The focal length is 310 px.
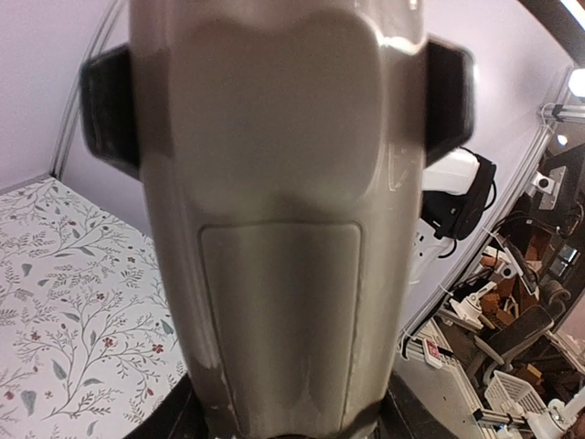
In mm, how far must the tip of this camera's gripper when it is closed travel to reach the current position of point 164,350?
396

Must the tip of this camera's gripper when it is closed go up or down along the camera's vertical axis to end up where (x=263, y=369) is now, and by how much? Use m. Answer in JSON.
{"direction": "up", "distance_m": 0.025}

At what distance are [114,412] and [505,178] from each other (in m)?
0.871

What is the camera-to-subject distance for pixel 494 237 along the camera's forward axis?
656 mm

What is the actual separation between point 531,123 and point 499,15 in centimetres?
27.3

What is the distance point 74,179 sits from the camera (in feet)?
2.208

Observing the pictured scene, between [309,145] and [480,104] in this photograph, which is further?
[480,104]

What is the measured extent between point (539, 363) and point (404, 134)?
139.67 inches

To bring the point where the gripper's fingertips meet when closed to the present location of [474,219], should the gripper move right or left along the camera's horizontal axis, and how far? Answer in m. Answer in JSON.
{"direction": "right", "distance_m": 0.258}

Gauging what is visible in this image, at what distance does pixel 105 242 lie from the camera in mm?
539

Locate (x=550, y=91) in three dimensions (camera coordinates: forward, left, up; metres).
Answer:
(0.548, -0.651, 0.307)

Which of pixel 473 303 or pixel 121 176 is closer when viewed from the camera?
pixel 121 176

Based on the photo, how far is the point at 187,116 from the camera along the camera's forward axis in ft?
0.130

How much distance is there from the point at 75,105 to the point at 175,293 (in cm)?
78.9

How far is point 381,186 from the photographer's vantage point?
0.044m

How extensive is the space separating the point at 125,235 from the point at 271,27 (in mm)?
659

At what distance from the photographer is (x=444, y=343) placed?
3.005ft

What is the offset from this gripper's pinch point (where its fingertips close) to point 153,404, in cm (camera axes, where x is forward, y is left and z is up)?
(22.6, 17.3, -18.7)

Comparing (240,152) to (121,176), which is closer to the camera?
(240,152)

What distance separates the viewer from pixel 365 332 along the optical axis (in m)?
0.052

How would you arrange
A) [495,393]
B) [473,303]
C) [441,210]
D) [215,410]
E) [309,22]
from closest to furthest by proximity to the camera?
[309,22]
[215,410]
[441,210]
[495,393]
[473,303]

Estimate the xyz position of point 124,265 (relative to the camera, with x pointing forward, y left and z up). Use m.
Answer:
(0.518, 0.306, -0.094)

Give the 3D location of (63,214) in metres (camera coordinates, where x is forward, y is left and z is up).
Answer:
(0.526, 0.465, 0.001)

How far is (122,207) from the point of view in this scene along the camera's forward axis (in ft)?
2.238

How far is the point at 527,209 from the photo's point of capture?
25.17 inches

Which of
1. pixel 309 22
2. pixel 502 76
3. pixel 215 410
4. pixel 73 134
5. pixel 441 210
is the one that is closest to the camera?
pixel 309 22

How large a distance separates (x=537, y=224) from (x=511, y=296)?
158.40 inches
